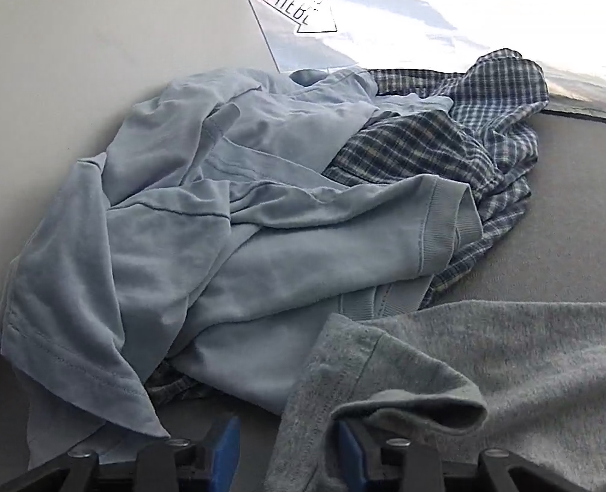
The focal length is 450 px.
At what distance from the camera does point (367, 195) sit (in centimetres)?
24.7

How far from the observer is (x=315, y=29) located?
49.3cm

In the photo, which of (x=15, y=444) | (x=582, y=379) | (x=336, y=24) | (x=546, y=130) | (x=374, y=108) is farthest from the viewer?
(x=336, y=24)

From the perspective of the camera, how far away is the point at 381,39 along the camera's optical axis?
50.3 cm

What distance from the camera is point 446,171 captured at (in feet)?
0.939

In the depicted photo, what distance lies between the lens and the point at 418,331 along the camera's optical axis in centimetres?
20.5

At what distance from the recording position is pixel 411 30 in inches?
19.29

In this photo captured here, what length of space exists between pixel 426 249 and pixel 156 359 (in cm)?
14.5

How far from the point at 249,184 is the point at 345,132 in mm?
88

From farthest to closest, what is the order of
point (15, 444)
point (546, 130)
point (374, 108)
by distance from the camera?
point (546, 130) > point (374, 108) > point (15, 444)

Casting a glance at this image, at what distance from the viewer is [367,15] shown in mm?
486

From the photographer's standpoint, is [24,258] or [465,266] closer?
[24,258]

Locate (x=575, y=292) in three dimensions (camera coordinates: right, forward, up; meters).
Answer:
(0.159, 0.228, -0.021)

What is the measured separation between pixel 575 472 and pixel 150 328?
199 millimetres

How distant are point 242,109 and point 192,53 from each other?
0.285 feet

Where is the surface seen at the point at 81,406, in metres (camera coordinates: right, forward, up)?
(-0.101, 0.178, -0.071)

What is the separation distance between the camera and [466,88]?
17.97 inches

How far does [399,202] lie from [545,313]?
9.9cm

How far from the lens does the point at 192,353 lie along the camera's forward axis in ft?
0.703

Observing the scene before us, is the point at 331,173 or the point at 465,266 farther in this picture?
the point at 331,173

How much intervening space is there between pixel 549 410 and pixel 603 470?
40mm

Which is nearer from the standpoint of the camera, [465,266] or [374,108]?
[465,266]

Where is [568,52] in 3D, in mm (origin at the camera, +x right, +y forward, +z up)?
(311, 431, 243)
